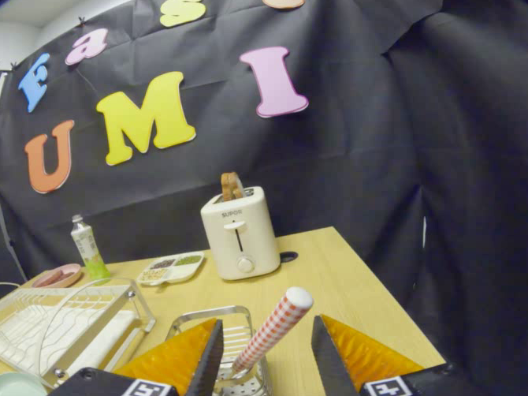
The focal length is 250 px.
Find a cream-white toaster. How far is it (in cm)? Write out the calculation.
Position in the image: (235, 218)
Edge pixels: (209, 242), (272, 226)
Size in the image = sqrt((272 - 209)^2 + (242 - 226)^2) = 65 px
True size: about 11.7 cm
Depth = focal length * true size / size in the image = 250 * 11.7 / 65 = 45.0 cm
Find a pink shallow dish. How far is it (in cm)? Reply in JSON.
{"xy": [67, 278], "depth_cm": 56.4}
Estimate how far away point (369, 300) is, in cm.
30.2
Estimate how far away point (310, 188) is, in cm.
70.3
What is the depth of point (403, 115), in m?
0.606
